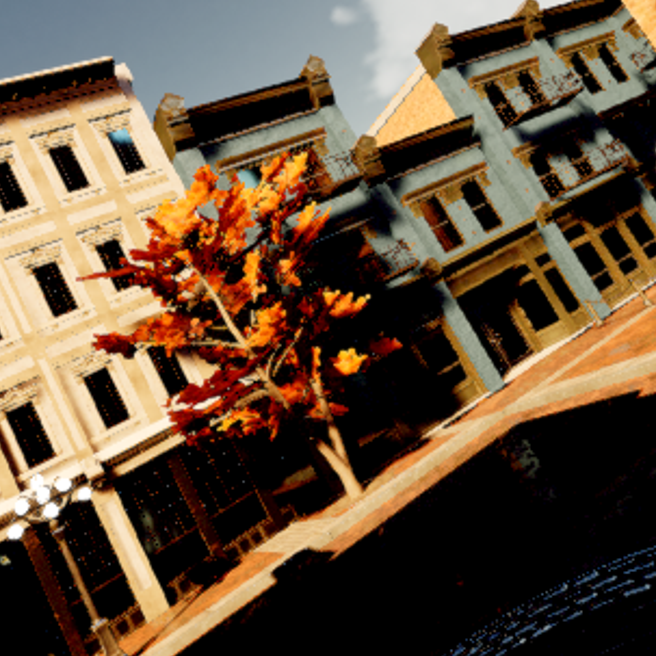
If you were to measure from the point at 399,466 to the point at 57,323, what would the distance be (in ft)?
29.4

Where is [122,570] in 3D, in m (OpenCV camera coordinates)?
(-4.50, 5.18, 16.38)

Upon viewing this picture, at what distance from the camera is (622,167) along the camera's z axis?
2490 centimetres

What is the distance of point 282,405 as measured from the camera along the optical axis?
1548 cm

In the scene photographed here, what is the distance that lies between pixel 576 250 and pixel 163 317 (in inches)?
568

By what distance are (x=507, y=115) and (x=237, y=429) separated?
15612mm

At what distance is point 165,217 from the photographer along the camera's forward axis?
15.9 metres

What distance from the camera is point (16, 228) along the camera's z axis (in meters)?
17.3

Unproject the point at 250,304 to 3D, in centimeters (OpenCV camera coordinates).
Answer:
(-207, -76, 1877)

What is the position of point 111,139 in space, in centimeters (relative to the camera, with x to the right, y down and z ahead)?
(-603, -535, 1897)

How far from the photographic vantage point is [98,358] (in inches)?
680

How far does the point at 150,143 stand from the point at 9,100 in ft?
12.3

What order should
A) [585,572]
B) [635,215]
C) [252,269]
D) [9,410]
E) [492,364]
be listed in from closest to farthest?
[585,572], [252,269], [9,410], [492,364], [635,215]

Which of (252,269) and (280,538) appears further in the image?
(280,538)

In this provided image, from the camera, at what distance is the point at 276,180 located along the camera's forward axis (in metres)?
17.7

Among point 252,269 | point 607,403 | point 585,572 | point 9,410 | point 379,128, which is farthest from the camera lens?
point 379,128

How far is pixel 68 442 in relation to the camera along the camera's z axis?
16.7 metres

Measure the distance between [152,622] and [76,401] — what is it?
5.12 metres

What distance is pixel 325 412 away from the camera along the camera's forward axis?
16794 mm

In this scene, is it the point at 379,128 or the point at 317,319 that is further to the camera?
the point at 379,128

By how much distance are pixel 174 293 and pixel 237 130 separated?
6.33 metres

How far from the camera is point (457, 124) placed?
22293 mm
